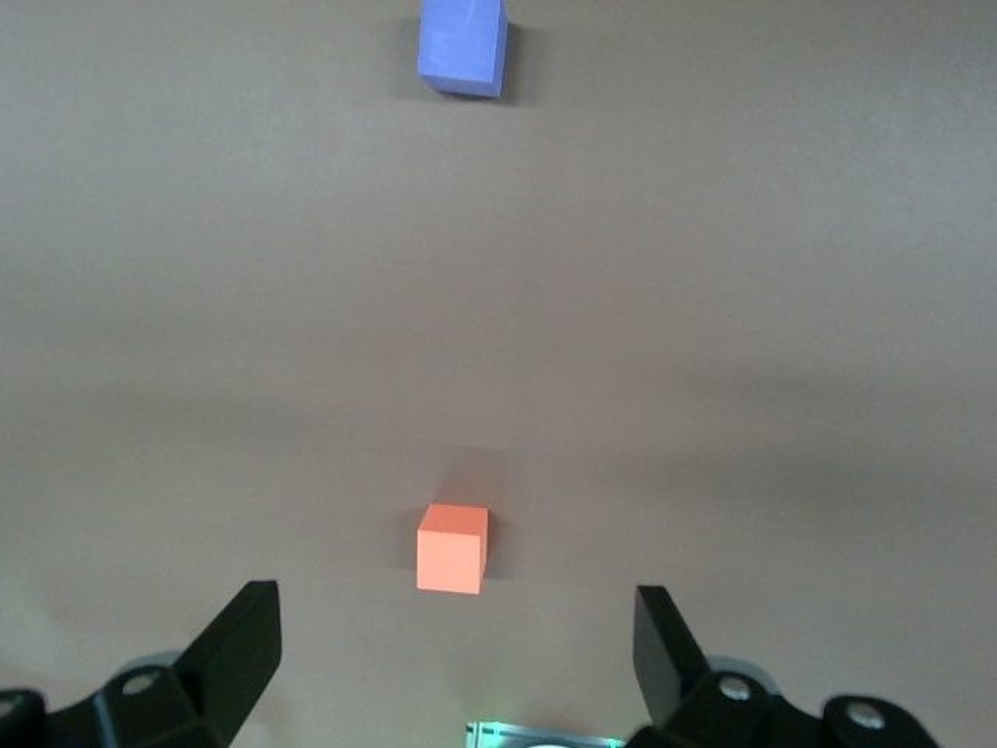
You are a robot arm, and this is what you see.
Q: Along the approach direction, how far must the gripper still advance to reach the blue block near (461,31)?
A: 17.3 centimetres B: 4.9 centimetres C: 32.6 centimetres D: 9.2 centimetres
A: C
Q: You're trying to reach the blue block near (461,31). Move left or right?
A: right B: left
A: B
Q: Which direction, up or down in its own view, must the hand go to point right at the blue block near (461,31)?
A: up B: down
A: A
